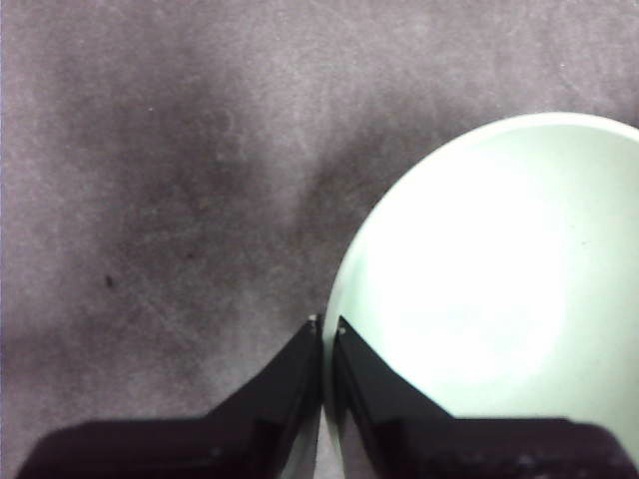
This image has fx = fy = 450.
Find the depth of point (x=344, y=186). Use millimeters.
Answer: About 195 millimeters.
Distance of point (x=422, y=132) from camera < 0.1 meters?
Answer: No.
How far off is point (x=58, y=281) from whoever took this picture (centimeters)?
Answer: About 16.1 centimeters.
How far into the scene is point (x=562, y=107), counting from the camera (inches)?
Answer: About 9.2 inches.
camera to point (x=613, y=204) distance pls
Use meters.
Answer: About 0.147 meters.
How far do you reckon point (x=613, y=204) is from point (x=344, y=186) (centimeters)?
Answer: About 9.8 centimeters.
